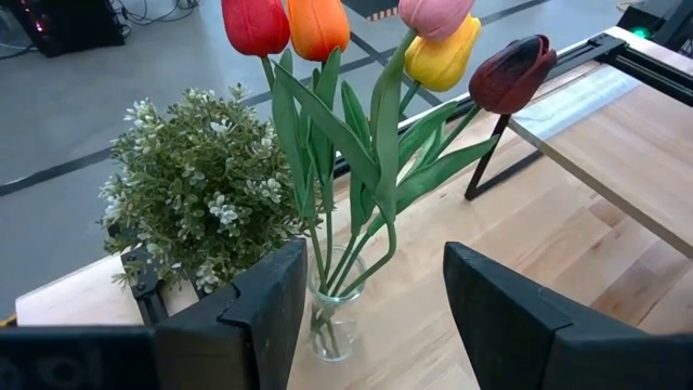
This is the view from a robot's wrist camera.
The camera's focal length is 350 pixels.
The bushy pale plant seen at (x=200, y=206) lies to the gripper's left.
The approach depth from the fingertips to the bushy pale plant seen at (x=200, y=206) is about 0.15 m.
